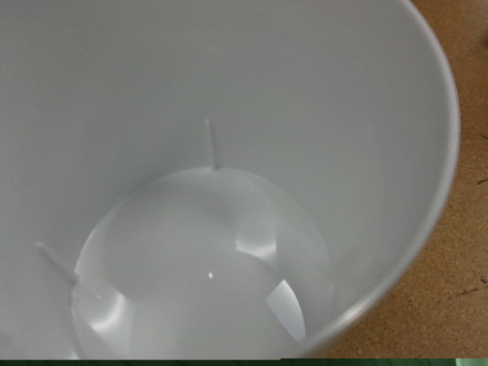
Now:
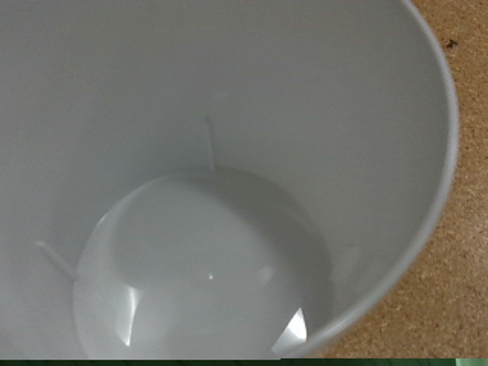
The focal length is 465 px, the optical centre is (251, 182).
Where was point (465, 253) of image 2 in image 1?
[393, 296]
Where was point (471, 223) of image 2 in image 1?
[399, 282]
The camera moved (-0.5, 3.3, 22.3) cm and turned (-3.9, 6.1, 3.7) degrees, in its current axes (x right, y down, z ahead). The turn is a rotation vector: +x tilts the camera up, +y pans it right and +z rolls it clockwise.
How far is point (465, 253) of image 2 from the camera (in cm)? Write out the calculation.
Same point in image 1: (393, 296)
Lens distortion: small
Corrected for the turn = (393, 296) rotated by (3.9, -6.1, -3.7) degrees = (345, 253)
Parallax in x = 345 - 465 = -120 px
Pixels from centre = 345 - 251 = 94 px
Depth = (focal length * move right - pixels from centre * move ahead) / parallax = (465 * (-0.5) - 94 * 22.3) / (-120) = (-232.5 - 2096.2) / (-120) = -2328.7 / (-120) = 19.4 cm
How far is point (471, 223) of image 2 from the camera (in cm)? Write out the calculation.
Same point in image 1: (399, 282)
Lens distortion: small
Corrected for the turn = (399, 282) rotated by (3.9, -6.1, -3.7) degrees = (350, 239)
Parallax in x = 350 - 471 = -121 px
Pixels from centre = 350 - 251 = 99 px
Depth = (focal length * move right - pixels from centre * move ahead) / parallax = (465 * (-0.5) - 99 * 22.3) / (-121) = (-232.5 - 2207.7) / (-121) = -2440.2 / (-121) = 20.2 cm
